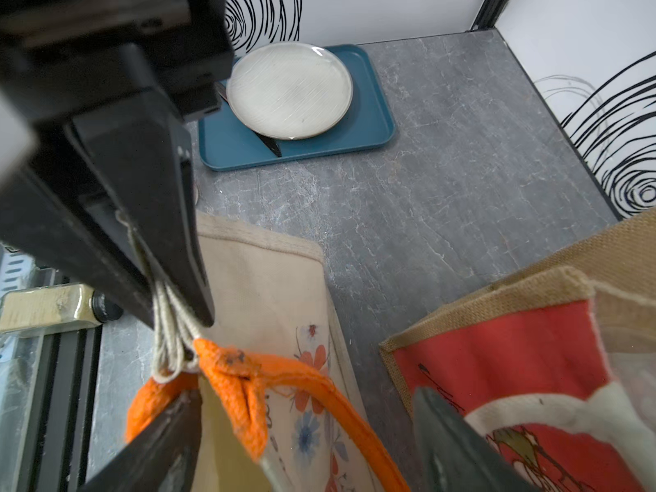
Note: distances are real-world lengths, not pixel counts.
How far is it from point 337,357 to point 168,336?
0.850 feet

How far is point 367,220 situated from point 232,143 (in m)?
0.237

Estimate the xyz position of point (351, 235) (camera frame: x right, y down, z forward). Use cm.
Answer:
(3.1, -1.3, 38.3)

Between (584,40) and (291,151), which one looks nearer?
(291,151)

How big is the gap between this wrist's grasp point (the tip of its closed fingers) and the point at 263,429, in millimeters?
22

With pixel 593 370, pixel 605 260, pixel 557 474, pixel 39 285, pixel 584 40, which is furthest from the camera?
pixel 584 40

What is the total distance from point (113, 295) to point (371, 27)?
2.210 feet

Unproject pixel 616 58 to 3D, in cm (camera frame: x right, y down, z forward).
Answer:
(42.5, -26.0, 44.1)

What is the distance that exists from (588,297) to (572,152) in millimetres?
477

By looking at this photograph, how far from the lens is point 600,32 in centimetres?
45.3

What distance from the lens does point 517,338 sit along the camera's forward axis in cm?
15.9

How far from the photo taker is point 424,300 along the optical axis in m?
0.357

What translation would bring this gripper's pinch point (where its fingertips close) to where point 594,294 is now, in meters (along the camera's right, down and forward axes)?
(0.110, -0.033, 0.020)

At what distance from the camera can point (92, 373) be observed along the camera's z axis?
295 millimetres

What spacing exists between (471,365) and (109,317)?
0.358 m

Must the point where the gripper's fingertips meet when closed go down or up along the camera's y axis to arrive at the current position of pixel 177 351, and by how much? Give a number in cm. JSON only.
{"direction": "up", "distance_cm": 1.8}

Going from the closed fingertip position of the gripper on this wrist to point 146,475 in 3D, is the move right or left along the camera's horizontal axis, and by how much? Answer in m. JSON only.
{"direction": "left", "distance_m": 0.036}

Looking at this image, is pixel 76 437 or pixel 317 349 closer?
pixel 317 349

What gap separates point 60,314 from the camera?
0.271 meters

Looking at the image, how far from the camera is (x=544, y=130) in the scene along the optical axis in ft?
1.574

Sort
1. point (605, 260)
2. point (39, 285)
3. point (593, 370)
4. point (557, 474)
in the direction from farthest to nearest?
point (39, 285)
point (605, 260)
point (557, 474)
point (593, 370)

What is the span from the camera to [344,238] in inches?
14.99

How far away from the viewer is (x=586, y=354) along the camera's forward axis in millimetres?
118

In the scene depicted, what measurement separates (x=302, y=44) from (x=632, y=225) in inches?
19.27

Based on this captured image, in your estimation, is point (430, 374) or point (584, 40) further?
point (584, 40)

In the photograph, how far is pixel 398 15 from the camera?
567mm

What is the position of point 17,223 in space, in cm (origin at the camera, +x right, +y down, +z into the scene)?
(-7.6, -0.5, 6.2)
